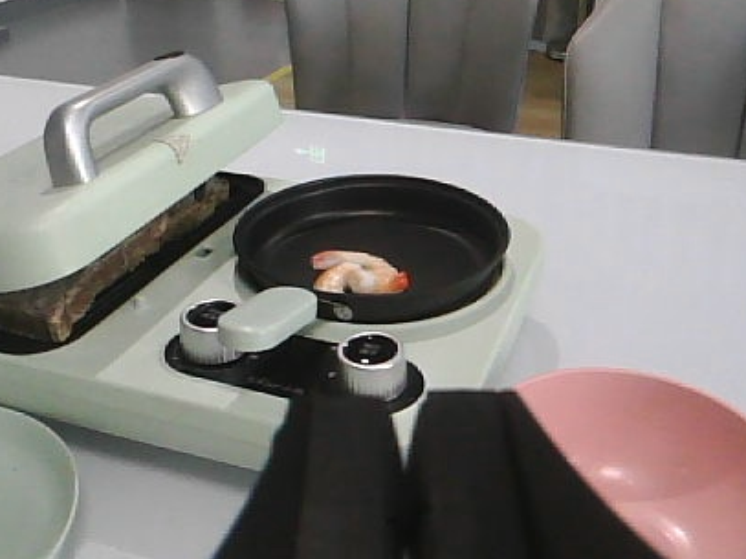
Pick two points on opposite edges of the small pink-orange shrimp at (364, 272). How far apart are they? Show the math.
Actual size ≈ 5.0 cm
Opposite edges: (319, 270), (407, 274)
Size in pixels = √((407 − 319)² + (274 − 270)²) = 88 px
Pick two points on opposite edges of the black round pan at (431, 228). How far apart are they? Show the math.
Actual size ≈ 15.6 cm
Opposite edges: (235, 248), (504, 248)
Size in pixels = 504 − 235 = 269 px
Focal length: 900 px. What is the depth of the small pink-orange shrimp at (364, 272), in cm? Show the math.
Depth = focal length × actual size / size in pixels = 900 × 5.0 / 88 = 51.1 cm
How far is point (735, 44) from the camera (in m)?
1.252
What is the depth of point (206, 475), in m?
0.454
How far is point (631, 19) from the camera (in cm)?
124.5
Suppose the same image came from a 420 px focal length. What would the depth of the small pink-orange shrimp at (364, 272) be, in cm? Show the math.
Depth = focal length × actual size / size in pixels = 420 × 5.0 / 88 = 23.9 cm
